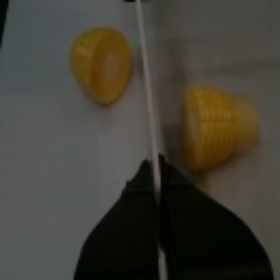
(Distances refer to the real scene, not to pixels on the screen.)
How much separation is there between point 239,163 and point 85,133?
0.403 feet

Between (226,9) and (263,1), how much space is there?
4.0cm

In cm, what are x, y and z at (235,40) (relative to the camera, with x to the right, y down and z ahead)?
(9.0, -7.1, 31.6)

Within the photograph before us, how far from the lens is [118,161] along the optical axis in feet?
0.869

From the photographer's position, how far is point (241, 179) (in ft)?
0.832

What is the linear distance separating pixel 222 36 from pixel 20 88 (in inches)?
7.41

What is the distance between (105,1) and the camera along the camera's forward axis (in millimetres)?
346

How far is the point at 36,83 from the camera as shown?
0.990ft

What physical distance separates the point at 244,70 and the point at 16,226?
210mm

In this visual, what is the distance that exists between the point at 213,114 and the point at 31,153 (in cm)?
14.3

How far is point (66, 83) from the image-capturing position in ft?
0.988

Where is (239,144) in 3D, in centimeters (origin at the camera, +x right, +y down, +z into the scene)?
(7.3, 0.2, 24.8)

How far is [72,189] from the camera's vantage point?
256 millimetres

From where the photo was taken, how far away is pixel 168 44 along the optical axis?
317mm

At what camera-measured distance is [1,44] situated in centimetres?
32.4

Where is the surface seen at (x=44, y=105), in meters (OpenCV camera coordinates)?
(-0.081, -0.022, 0.291)

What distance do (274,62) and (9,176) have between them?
237 millimetres

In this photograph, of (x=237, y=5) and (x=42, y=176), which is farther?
(x=237, y=5)

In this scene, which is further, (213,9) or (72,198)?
(213,9)

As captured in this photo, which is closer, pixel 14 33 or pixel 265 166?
pixel 265 166

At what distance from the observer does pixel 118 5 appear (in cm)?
34.3
